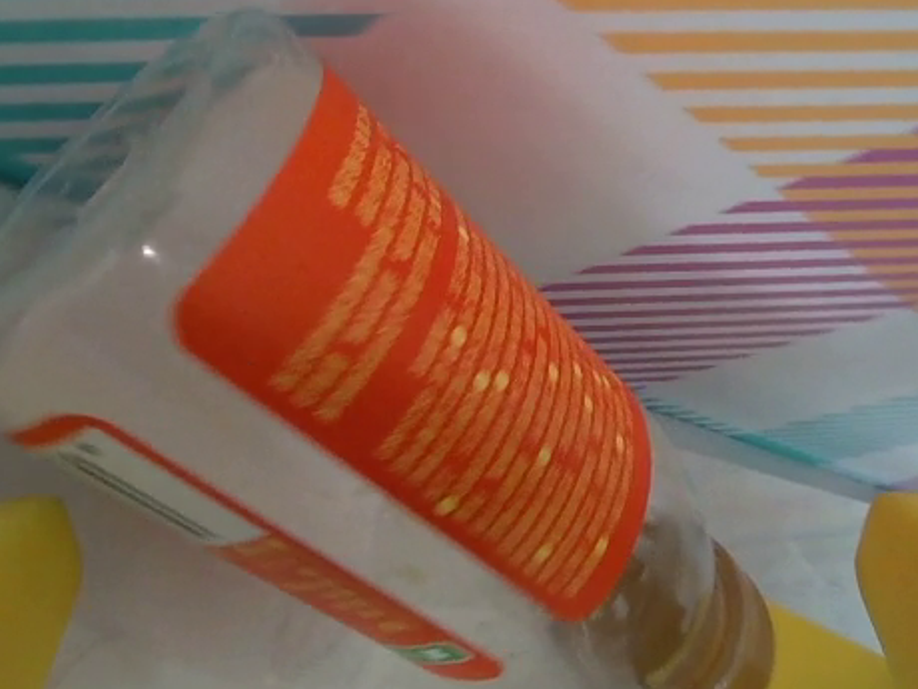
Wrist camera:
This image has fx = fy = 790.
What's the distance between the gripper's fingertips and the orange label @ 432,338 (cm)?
I estimate 2.7 cm.
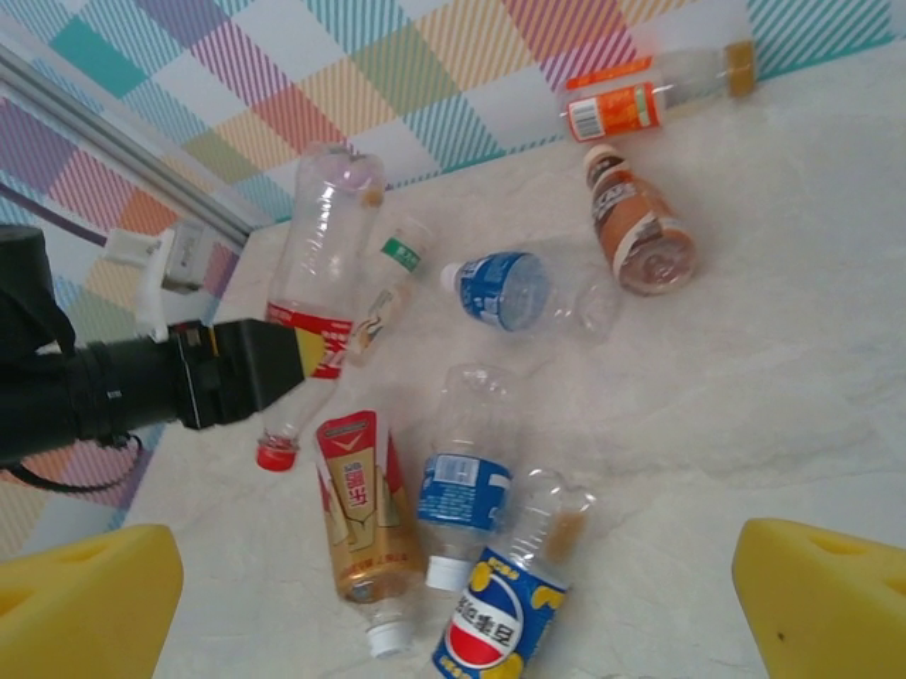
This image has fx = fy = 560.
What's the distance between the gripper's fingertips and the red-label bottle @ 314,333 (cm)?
I estimate 31.8 cm.
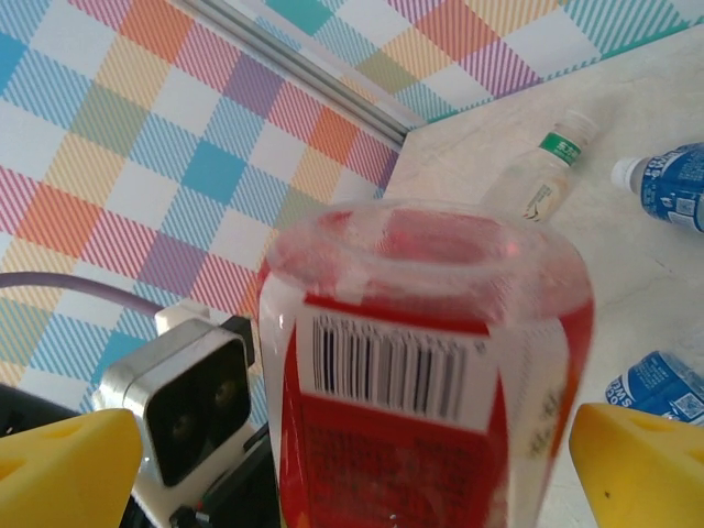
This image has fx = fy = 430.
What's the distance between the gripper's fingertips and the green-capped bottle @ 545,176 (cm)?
I estimate 44.6 cm.
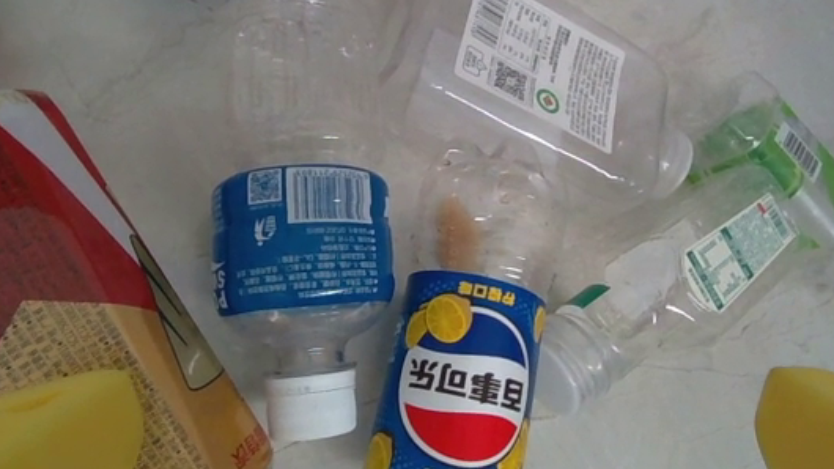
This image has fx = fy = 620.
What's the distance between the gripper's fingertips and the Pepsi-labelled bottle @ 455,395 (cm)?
I estimate 12.4 cm.
